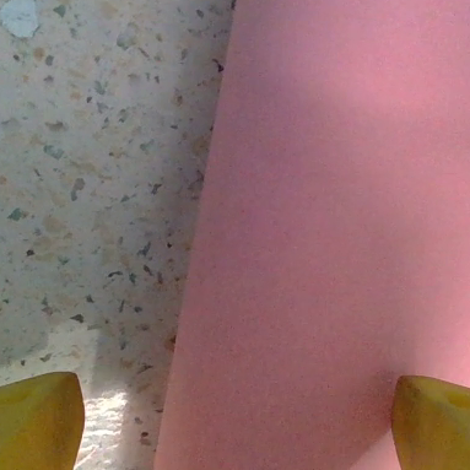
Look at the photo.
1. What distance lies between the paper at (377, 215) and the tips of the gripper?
0.045 m.
